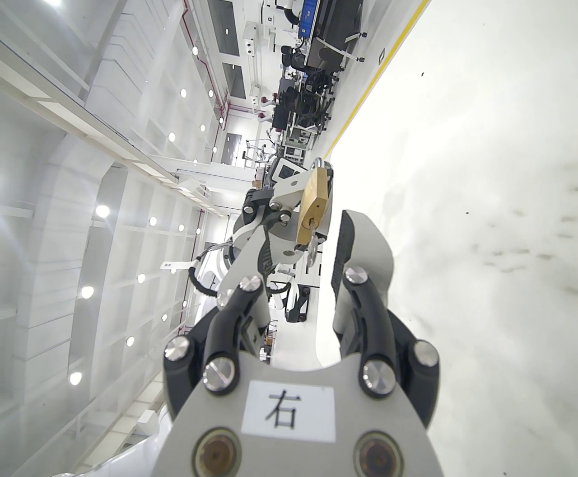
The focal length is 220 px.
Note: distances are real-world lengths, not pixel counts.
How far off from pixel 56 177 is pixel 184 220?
3.51 metres

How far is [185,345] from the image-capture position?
0.07m

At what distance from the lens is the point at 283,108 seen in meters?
4.71

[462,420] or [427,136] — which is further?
[427,136]

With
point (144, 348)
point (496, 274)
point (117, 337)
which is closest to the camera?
point (496, 274)

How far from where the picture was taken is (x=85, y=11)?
2.53 m

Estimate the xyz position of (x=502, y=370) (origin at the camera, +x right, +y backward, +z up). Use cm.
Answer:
(14.1, -13.0, -9.7)

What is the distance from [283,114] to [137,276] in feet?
15.51

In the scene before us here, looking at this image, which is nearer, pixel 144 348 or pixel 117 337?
pixel 117 337

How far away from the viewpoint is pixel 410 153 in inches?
10.48

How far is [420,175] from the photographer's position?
0.795 ft

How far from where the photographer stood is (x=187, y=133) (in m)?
5.47

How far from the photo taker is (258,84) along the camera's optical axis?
19.595 feet

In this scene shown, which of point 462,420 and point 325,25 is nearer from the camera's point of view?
point 462,420

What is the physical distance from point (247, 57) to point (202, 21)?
4.174 feet

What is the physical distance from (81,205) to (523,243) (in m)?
4.35

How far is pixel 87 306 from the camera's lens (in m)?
3.26

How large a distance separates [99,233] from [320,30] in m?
4.43

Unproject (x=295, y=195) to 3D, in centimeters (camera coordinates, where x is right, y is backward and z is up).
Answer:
(0.4, -16.7, 2.3)

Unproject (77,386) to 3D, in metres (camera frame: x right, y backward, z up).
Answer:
(-3.489, -3.073, -2.659)

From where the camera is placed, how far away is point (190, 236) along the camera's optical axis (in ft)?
20.47

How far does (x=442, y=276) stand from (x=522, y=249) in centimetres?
7.2

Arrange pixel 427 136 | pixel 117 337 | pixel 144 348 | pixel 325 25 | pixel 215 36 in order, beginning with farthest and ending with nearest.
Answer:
1. pixel 215 36
2. pixel 144 348
3. pixel 117 337
4. pixel 325 25
5. pixel 427 136
